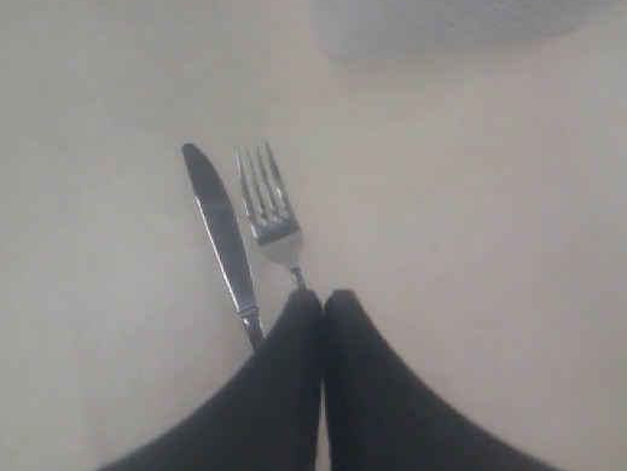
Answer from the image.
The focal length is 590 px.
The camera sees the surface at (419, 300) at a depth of 34.5 centimeters.
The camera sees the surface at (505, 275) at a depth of 35.5 centimeters.
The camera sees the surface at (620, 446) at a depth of 34.8 centimeters.
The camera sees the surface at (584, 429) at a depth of 34.5 centimeters.
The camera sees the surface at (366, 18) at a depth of 32.1 centimeters.
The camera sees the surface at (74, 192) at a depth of 32.4 centimeters.
